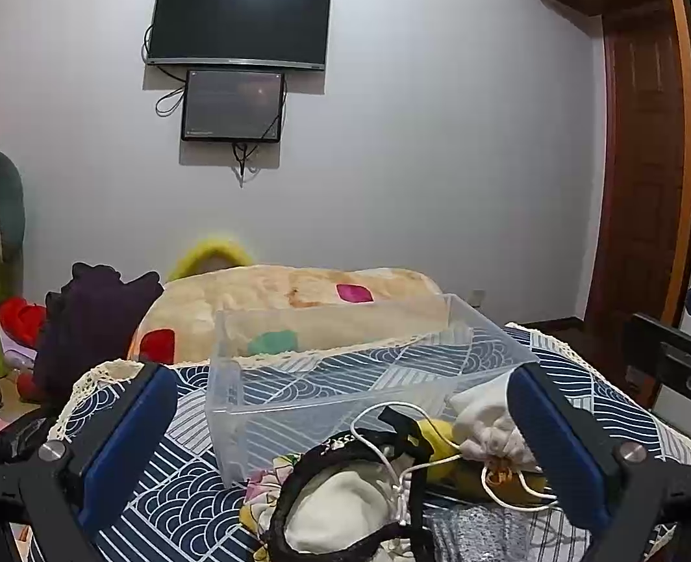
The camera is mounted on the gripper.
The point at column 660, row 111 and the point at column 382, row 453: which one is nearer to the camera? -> The point at column 382, row 453
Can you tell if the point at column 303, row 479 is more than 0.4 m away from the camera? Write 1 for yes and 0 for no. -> 0
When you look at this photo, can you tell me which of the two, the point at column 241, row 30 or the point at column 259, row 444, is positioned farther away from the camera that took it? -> The point at column 241, row 30
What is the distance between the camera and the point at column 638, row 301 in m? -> 1.85 m
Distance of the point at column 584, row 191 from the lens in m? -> 2.11 m
